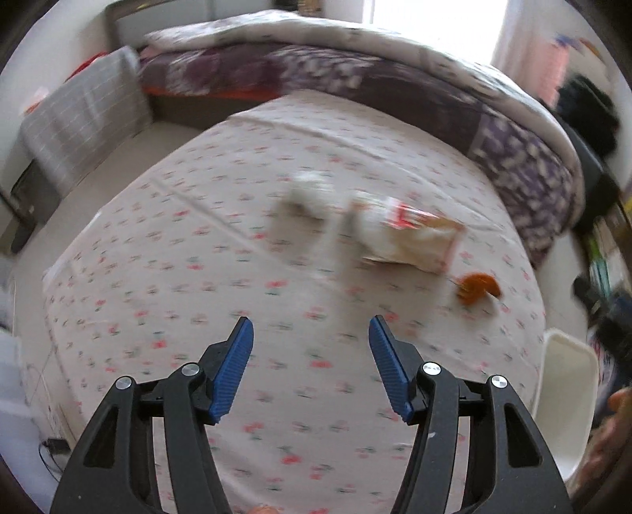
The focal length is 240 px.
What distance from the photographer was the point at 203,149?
0.335 m

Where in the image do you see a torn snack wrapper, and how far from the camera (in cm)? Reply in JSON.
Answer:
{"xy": [407, 237], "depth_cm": 20.5}

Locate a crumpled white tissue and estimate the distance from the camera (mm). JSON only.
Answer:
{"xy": [312, 194], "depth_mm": 243}

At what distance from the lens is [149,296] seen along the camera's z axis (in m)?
0.213

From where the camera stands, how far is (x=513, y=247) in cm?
25.3

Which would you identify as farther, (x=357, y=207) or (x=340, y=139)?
(x=340, y=139)

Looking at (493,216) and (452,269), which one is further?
(493,216)

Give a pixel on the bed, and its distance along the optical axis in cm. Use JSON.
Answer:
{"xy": [189, 237], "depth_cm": 25.0}

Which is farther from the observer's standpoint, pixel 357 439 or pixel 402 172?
pixel 402 172

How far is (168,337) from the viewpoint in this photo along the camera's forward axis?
0.194m

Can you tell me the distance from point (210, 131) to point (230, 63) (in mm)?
389

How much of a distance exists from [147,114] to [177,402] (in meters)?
1.424

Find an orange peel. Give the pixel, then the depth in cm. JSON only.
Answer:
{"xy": [478, 286], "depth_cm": 20.5}

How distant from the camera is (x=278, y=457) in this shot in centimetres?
14.8

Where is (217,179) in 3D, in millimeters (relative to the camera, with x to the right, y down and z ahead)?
(-126, -111, 297)

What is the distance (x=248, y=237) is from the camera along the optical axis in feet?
0.828

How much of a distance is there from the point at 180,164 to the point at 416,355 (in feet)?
1.269

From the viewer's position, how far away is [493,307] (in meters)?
0.212

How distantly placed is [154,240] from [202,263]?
81 millimetres

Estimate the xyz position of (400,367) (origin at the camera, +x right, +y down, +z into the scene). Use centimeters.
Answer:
(3.2, 3.8, 7.8)

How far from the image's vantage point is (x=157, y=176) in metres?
0.306
